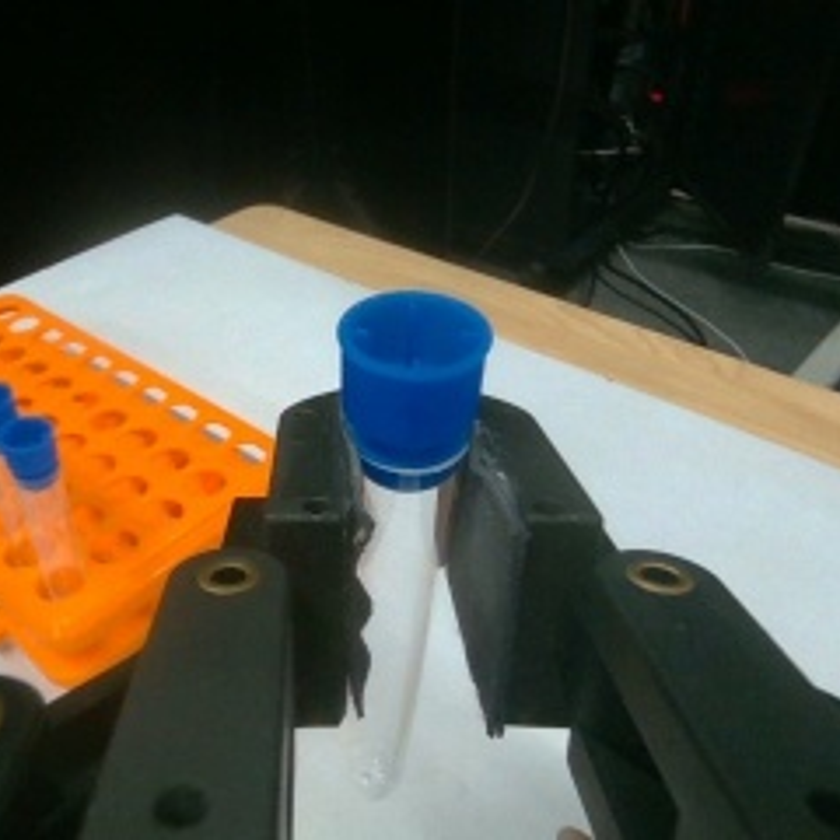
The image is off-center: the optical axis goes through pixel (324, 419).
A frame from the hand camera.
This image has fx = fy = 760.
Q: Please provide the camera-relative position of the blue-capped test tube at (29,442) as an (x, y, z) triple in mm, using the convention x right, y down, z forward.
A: (-87, 7, 225)
